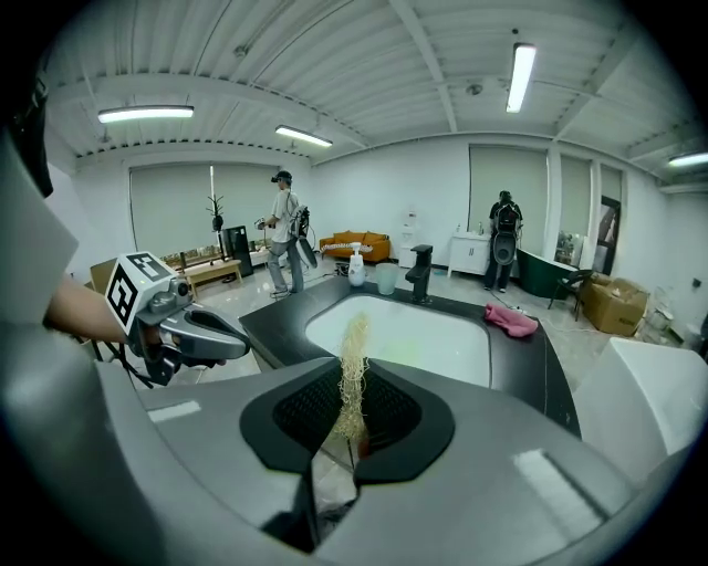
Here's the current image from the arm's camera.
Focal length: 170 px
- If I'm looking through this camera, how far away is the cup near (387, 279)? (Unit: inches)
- around 22.5 inches
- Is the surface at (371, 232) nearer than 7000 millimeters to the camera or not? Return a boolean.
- true
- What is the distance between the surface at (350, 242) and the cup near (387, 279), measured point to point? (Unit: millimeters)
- around 3722 millimeters
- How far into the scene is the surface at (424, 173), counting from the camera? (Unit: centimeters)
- around 298.5 centimeters
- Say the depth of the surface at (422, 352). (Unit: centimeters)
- around 33.9 centimeters
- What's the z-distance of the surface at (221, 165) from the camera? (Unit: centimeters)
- around 275.9 centimeters
